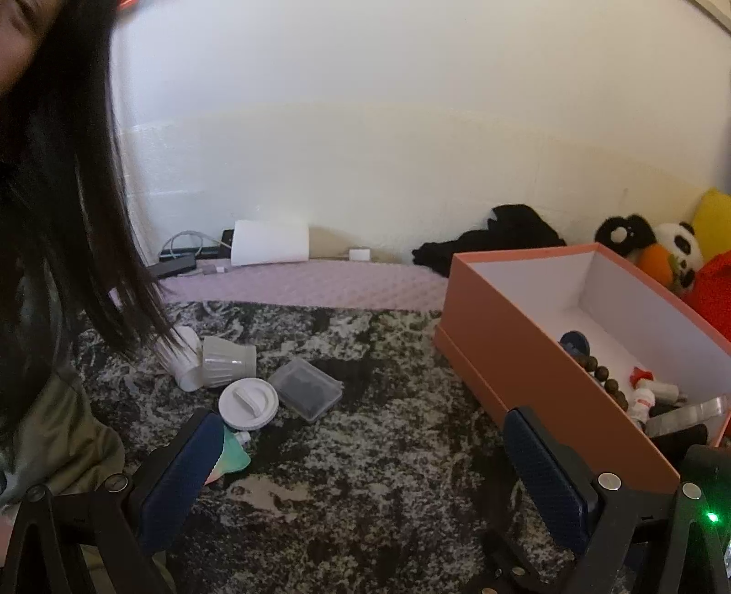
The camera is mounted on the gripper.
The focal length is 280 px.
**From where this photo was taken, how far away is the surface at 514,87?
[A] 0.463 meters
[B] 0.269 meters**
A

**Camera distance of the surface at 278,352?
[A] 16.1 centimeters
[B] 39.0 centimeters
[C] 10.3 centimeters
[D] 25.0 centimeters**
B

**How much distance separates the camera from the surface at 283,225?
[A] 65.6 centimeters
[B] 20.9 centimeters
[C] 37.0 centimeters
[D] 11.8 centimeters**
A

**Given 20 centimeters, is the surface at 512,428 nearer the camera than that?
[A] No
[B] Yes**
B

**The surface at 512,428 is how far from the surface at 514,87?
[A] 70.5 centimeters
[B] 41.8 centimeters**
A

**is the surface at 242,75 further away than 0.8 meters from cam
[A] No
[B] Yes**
A

